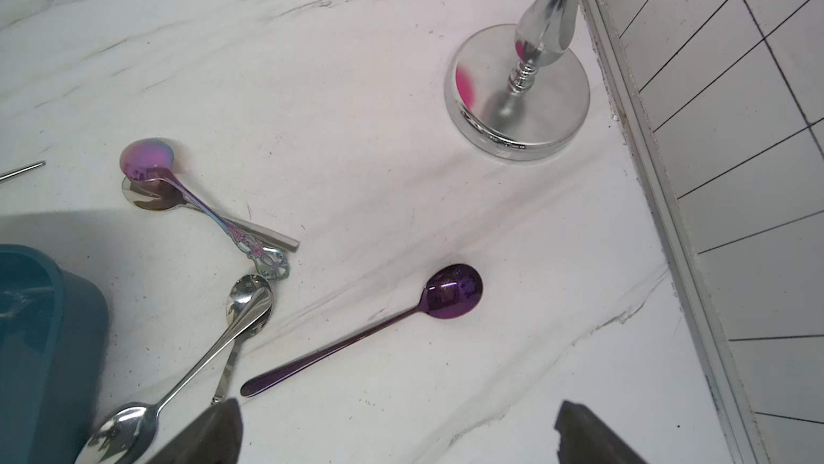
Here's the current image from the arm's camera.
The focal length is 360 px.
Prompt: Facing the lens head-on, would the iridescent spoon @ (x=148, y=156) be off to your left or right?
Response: Right.

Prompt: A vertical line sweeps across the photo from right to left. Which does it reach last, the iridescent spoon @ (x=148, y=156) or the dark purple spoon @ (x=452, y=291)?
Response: The iridescent spoon.

